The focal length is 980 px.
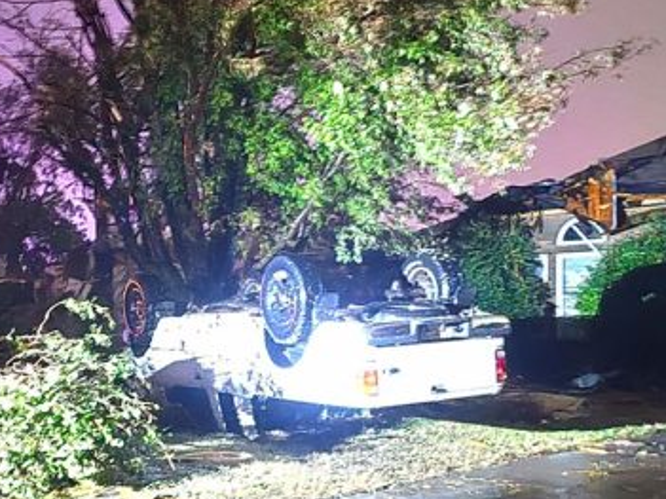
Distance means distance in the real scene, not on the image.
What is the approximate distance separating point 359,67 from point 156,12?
9.45 feet

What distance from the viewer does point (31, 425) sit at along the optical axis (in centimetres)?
756

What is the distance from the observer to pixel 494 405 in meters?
14.4

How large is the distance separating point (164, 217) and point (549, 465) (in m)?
7.19

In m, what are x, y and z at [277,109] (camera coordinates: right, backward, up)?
(-0.73, -12.89, 1.84)

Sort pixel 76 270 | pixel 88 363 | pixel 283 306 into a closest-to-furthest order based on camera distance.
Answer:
pixel 88 363, pixel 283 306, pixel 76 270

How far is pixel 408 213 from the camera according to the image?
1399 cm

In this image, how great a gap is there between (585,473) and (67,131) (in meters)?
9.40

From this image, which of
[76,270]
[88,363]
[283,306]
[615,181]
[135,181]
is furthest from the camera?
[76,270]

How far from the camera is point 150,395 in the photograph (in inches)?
446

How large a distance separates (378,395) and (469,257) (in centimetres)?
1026

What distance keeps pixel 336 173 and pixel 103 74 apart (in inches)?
157

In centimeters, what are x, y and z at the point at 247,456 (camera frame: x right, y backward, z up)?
(-88, -995, -211)

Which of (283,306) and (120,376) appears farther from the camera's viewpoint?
(283,306)

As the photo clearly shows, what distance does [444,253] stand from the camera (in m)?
19.0

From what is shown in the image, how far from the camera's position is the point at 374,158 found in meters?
12.1

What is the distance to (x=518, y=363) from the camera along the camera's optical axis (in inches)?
741

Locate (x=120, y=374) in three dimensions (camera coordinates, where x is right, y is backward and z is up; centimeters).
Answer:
(-182, -824, -107)

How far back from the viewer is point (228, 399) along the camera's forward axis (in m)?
11.9

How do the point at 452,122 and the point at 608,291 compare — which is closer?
the point at 452,122

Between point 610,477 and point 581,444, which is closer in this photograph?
point 610,477

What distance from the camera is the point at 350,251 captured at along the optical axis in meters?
14.7

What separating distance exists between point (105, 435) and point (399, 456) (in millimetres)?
3322
